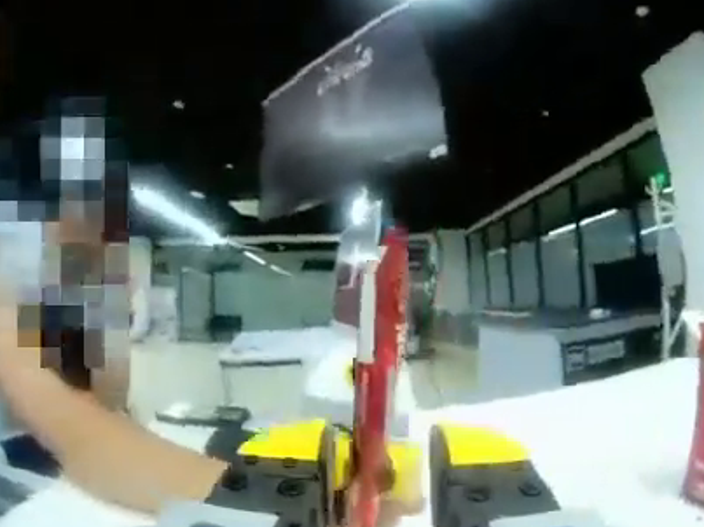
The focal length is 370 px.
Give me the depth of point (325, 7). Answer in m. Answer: 1.787 m.
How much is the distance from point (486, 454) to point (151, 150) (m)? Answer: 4.136 m.
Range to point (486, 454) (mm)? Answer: 82 mm.
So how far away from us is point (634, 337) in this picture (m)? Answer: 1.777 m.
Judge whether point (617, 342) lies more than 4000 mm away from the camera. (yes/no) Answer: No.
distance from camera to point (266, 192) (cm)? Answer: 95.5 cm.
